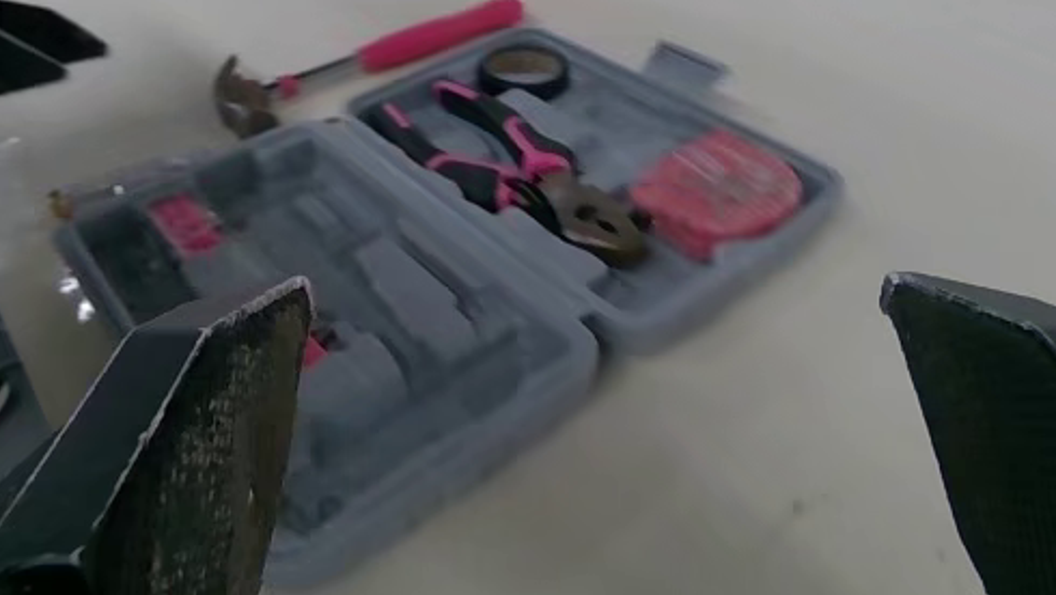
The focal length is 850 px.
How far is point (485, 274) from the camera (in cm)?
29.5
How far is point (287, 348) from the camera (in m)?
0.094
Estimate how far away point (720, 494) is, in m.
0.242
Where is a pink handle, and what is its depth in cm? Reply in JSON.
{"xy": [447, 31], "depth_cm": 45.9}
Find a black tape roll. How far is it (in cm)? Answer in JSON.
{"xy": [520, 67], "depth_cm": 40.8}
